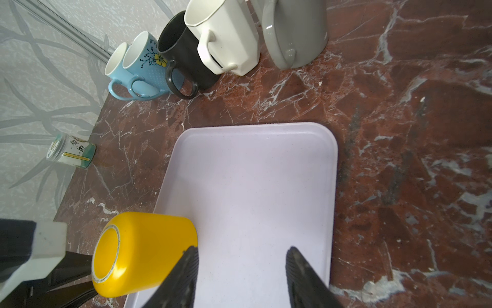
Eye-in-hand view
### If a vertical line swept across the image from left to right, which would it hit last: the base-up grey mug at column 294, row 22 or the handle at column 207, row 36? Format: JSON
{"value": "the base-up grey mug"}

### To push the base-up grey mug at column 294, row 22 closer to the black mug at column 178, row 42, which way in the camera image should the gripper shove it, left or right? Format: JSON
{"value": "left"}

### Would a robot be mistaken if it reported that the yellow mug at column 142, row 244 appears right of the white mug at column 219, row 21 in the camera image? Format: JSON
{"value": "yes"}

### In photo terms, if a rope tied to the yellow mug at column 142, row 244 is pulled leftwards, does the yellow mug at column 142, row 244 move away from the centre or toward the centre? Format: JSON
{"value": "away from the centre"}

